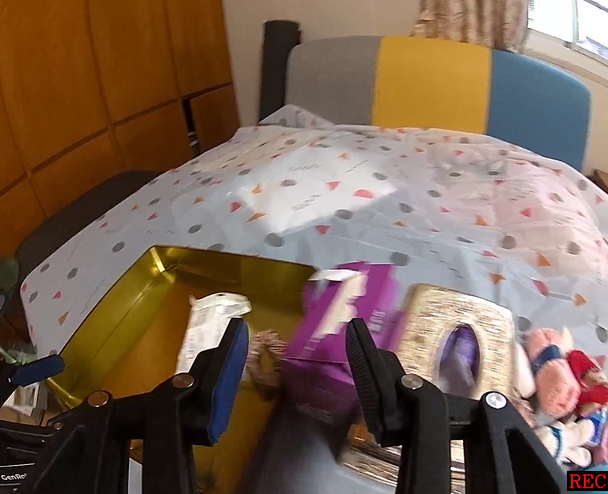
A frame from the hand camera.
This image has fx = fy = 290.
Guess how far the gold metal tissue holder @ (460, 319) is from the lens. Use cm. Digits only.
22

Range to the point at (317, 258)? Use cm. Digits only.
44

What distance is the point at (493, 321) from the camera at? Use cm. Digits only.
21

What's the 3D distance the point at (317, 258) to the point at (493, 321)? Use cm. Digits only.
28

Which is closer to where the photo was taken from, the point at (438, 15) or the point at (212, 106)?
point at (438, 15)

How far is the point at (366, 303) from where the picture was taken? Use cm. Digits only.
20

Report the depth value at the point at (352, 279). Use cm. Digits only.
23

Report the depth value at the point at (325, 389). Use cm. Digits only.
19

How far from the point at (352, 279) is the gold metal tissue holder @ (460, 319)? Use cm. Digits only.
10

